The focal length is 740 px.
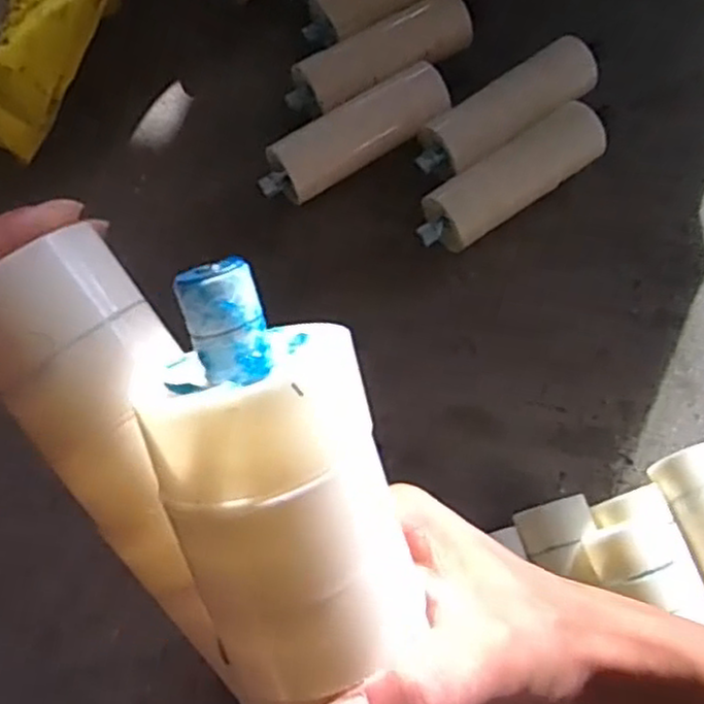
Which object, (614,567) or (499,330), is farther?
(499,330)

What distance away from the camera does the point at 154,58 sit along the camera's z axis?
78.4 cm

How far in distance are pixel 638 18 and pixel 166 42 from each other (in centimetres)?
50.3

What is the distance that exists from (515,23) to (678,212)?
264 mm

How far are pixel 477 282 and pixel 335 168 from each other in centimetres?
17.4

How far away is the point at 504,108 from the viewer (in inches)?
27.98

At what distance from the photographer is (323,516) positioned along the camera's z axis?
179 mm

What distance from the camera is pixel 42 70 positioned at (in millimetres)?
684

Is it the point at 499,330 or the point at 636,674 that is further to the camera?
the point at 499,330

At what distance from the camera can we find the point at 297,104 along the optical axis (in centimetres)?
73.2

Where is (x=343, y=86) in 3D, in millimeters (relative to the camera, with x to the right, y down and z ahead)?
(-8, -257, 720)

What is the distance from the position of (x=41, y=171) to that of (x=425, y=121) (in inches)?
14.81

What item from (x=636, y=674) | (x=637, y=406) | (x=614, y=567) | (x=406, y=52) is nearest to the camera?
(x=636, y=674)

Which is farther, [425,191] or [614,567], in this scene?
[425,191]

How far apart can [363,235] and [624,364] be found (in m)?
0.271

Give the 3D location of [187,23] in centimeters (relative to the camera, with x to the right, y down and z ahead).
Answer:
(-17.3, -34.5, 78.5)

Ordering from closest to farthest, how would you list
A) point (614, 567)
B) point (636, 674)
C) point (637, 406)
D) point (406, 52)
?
point (636, 674) → point (614, 567) → point (637, 406) → point (406, 52)

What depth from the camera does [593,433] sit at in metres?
0.657

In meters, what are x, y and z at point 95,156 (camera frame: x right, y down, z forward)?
(-0.255, -0.195, 0.741)

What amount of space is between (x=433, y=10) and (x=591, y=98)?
0.182 metres

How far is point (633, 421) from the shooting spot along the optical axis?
65.5 cm

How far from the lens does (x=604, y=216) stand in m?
0.716

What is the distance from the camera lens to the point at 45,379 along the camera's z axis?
0.236 metres
